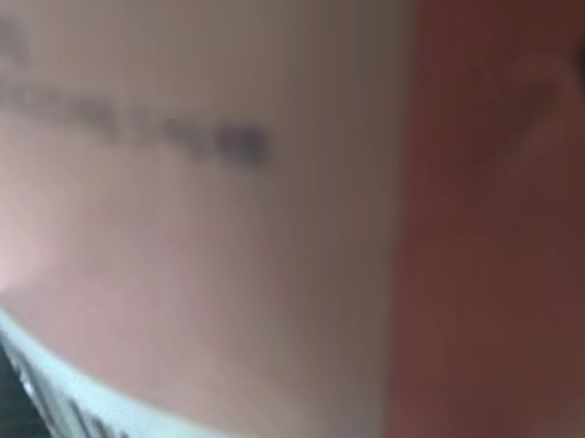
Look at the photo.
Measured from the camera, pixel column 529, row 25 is 4cm away.
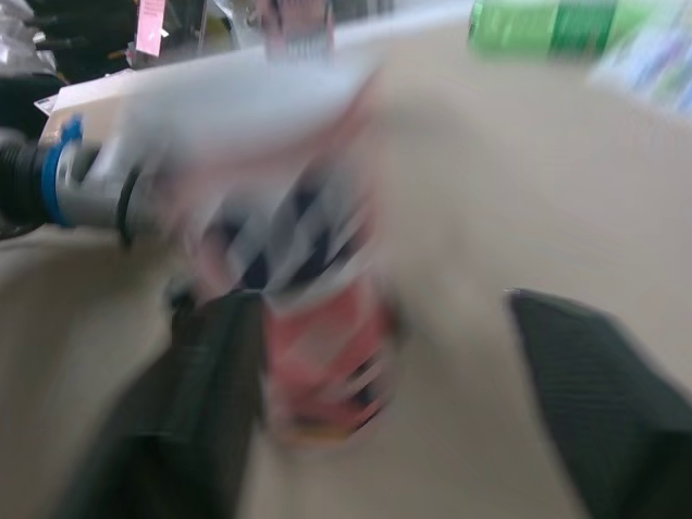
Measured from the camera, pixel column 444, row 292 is 25cm away.
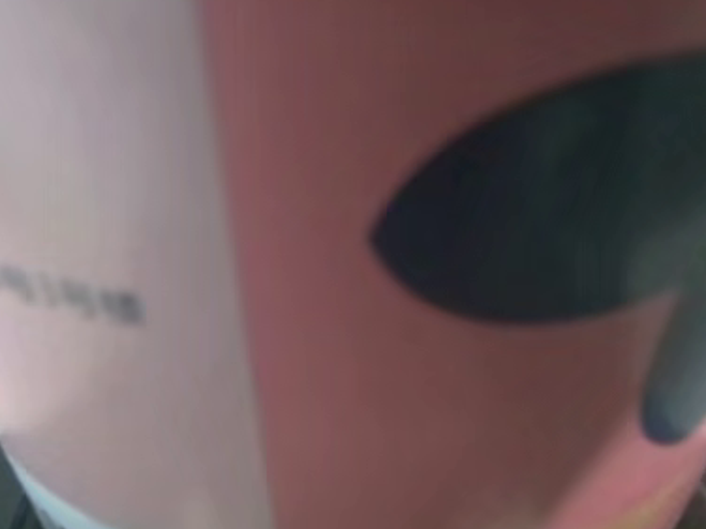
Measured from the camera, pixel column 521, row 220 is 4cm away.
